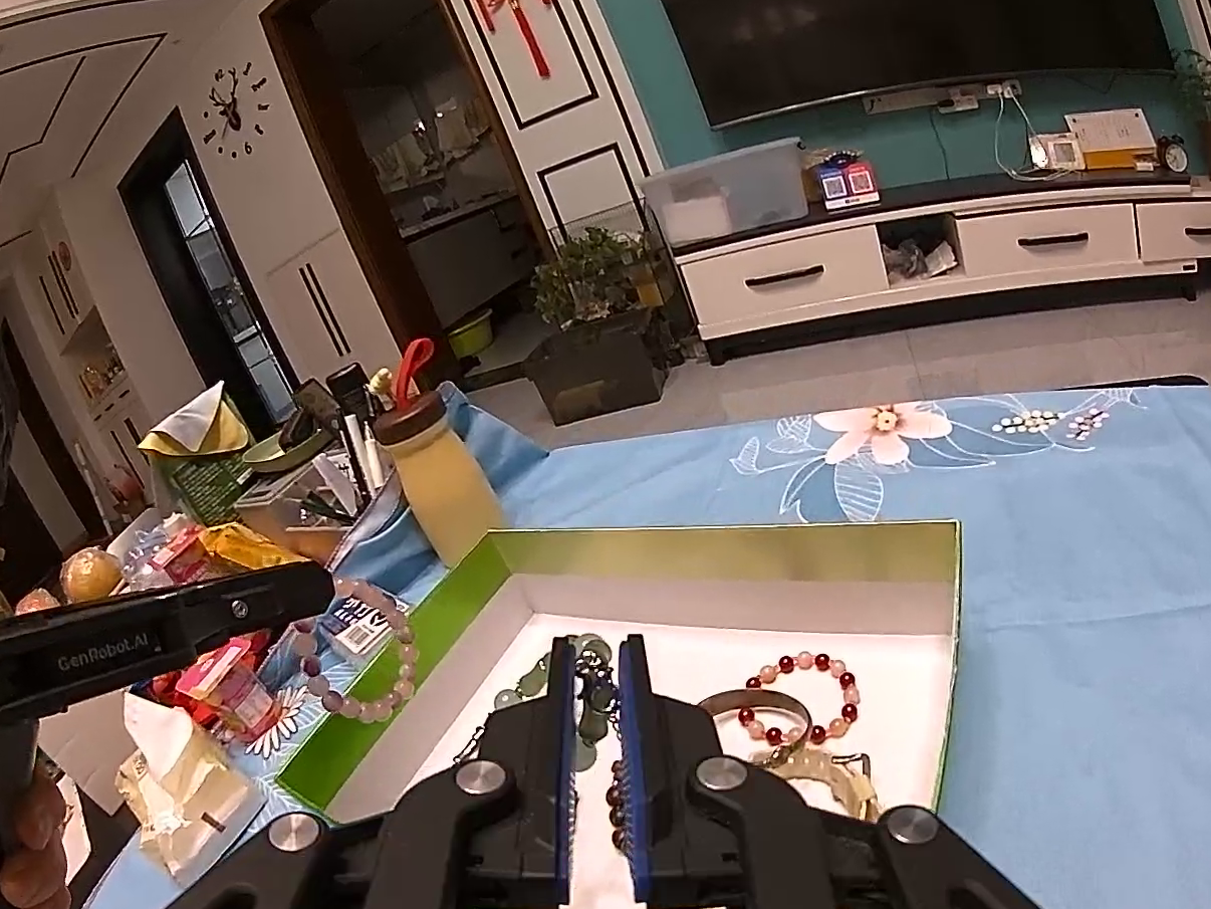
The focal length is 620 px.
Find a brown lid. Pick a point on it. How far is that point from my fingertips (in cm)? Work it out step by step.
Where the fingertips would meet: at (606, 667), depth ≈ 12.9 cm
Brown lid: at (396, 427), depth ≈ 45.6 cm
Forward = object depth - fingertip depth = 45.6 - 12.9 = 32.7 cm
Right of the fingertips ≈ -15.9 cm
Down from the fingertips ≈ -9.0 cm
Distance = sqrt(forward^2 + right^2 + down^2) = sqrt(32.7^2 + (-15.9)^2 + (-9.0)^2) = 37.5 cm
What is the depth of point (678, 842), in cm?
6.9
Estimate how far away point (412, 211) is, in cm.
359.0
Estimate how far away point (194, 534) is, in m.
0.480
